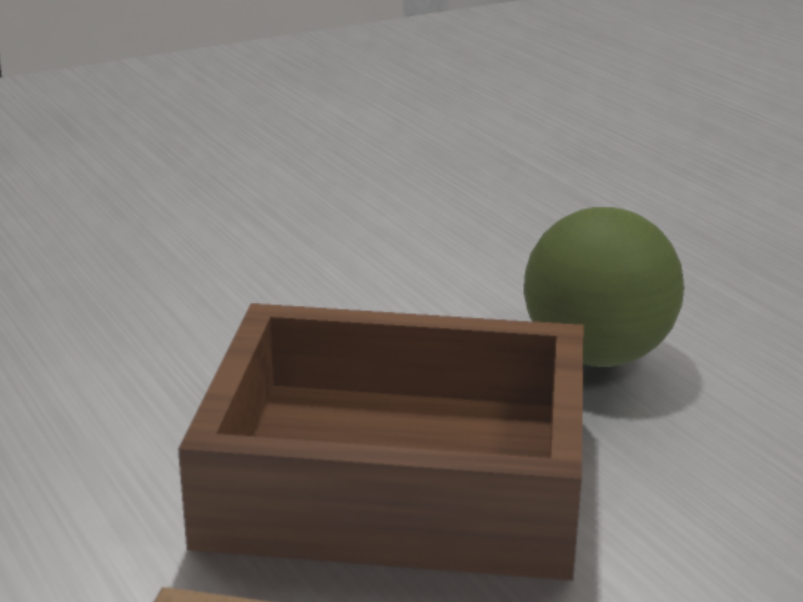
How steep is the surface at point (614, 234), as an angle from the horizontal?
approximately 24 deg
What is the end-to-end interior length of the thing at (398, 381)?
approximately 2.6 in
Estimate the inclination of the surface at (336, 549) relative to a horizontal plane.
approximately 90 deg
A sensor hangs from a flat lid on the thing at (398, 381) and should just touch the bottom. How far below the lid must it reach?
approximately 0.7 in
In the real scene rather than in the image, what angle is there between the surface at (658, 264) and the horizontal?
approximately 52 deg
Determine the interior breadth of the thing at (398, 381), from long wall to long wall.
approximately 1.9 in
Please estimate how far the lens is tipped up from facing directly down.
approximately 62 deg
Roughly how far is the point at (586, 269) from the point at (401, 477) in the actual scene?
approximately 3.2 in
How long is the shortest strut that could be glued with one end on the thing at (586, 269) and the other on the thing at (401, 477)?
approximately 0.4 in
